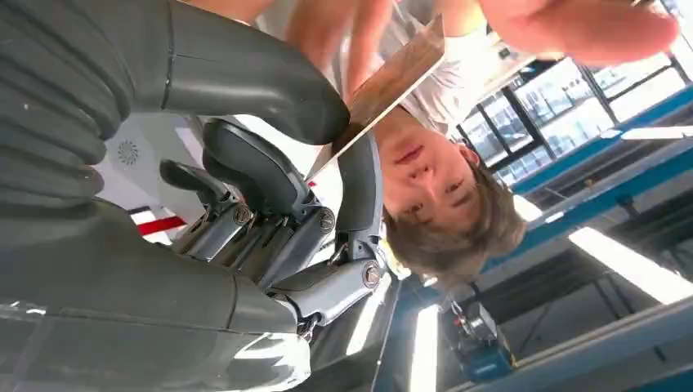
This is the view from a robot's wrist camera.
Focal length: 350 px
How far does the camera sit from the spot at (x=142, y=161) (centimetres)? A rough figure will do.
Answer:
Around 132 centimetres.
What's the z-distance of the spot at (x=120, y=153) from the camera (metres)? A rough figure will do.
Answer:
Close to 1.32 metres.
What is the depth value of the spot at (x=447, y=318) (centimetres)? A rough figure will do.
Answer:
The camera is 220 centimetres from the spot at (x=447, y=318).
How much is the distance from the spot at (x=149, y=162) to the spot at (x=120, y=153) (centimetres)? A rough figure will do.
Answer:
My estimate is 11 centimetres.
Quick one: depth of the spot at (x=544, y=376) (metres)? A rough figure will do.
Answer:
I'd say 2.04 metres.
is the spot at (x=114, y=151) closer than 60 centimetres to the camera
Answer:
No.
